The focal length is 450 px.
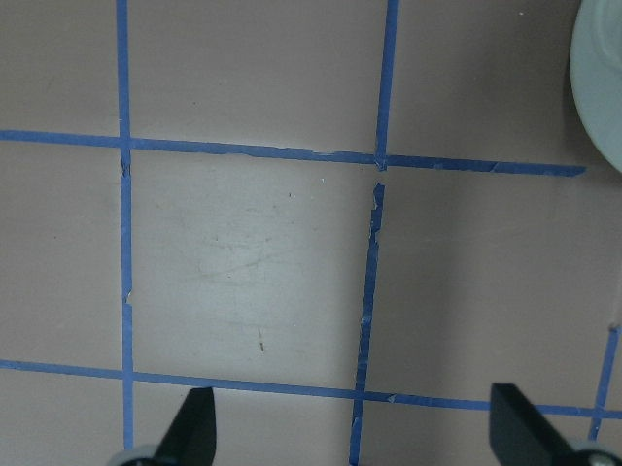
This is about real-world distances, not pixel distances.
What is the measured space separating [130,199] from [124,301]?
10.2 centimetres

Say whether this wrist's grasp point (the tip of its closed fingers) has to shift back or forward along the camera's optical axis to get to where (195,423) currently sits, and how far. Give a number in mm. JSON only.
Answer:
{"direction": "back", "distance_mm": 37}

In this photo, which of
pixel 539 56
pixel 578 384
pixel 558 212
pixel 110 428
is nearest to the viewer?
pixel 539 56

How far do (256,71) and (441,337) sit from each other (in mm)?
302

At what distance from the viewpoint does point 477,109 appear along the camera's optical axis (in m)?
0.391

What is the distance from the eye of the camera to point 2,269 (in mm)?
442

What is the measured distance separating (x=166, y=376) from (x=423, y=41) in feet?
1.314

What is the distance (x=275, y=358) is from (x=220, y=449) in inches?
4.78

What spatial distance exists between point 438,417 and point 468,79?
32.6cm

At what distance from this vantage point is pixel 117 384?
0.461 metres

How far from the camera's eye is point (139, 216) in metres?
0.425

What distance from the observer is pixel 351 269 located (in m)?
0.425

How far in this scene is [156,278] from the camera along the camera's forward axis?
43.6 centimetres

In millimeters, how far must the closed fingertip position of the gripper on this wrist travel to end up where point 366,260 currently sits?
267

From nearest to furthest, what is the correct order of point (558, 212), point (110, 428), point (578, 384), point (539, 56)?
point (539, 56)
point (558, 212)
point (578, 384)
point (110, 428)

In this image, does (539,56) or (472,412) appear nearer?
(539,56)

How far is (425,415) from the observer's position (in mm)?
452

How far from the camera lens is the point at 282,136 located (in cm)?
40.4

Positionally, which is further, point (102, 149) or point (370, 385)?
point (370, 385)

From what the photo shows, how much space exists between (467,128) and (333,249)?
16.1 centimetres

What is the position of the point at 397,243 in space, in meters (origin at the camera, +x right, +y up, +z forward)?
(0.076, -0.010, 0.418)

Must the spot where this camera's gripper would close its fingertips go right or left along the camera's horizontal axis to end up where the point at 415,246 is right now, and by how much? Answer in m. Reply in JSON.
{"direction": "right", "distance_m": 0.081}

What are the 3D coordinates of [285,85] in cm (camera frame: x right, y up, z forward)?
(-2.6, 12.9, 39.5)

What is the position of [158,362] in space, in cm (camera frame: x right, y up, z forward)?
(-15.8, -13.2, 45.4)

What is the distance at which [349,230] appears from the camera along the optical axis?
0.418m

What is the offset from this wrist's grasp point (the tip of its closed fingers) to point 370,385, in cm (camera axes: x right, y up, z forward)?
(4.4, -9.5, 28.8)
